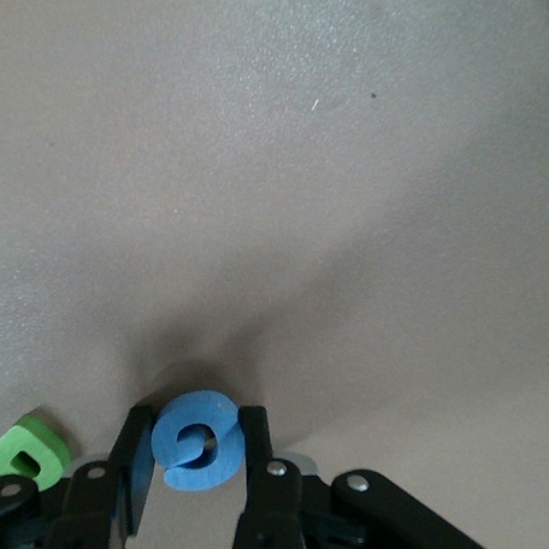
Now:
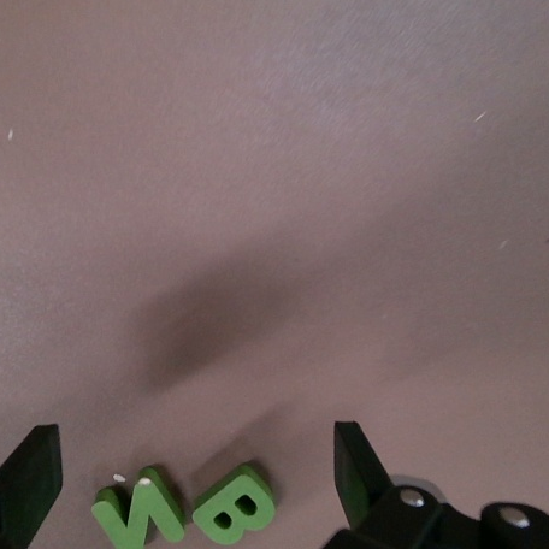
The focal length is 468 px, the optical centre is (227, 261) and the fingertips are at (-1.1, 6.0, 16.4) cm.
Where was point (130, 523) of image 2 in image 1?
out of view
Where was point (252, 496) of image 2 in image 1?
[32, 453]
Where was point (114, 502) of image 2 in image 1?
out of view
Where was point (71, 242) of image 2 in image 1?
out of view
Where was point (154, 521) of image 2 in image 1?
out of view
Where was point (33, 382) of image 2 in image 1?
out of view
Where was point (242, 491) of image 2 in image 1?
[18, 447]
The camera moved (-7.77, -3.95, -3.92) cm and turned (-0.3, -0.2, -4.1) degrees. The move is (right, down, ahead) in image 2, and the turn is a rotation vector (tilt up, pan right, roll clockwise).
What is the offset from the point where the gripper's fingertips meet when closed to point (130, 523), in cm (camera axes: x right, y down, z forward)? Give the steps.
Same point in image 1: out of view, so can't triangulate
Estimated depth: about 19.3 cm
Right of the camera = (x - centre x) * depth / focal length = (130 - 227) * 19.3 / 468 = -4.0 cm
Down from the camera = (y - centre y) * depth / focal length = (523 - 261) * 19.3 / 468 = 10.8 cm
From the fingertips = (right, down, depth) - fingertips = (-4.0, 10.8, 19.3) - (-1.1, 6.0, 16.4) = (-2.9, 4.8, 2.9) cm
Between the fingers? no
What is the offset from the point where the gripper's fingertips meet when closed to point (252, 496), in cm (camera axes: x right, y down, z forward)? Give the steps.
Same point in image 1: (32, 453)
Lens distortion: small
Corrected for the turn = (32, 453) rotated by (0.3, 0.2, 4.1) degrees = (21, 436)
Shift in x = 21 - 252 = -231 px
Pixels from centre = 21 - 227 = -206 px
Depth = (focal length * move right - pixels from centre * move ahead) / shift = (468 * (-7.77) - (-206) * (-3.92)) / (-231) = (-3636.36 - 807.52) / (-231) = -4443.88 / (-231) = 19.2 cm
Right of the camera = (x - centre x) * depth / focal length = (252 - 227) * 19.2 / 468 = 1.0 cm
Down from the camera = (y - centre y) * depth / focal length = (496 - 261) * 19.2 / 468 = 9.6 cm
From the fingertips = (right, down, depth) - fingertips = (1.0, 9.6, 19.2) - (-1.1, 6.0, 16.4) = (2.1, 3.6, 2.8) cm
Between the fingers? no
